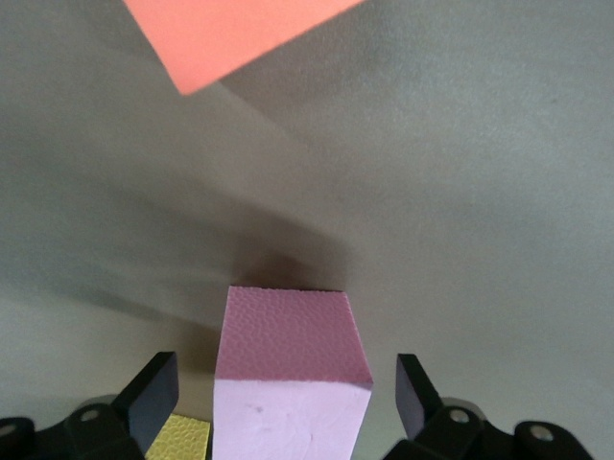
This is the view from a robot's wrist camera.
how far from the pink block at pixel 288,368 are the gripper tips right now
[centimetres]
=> 2.5cm
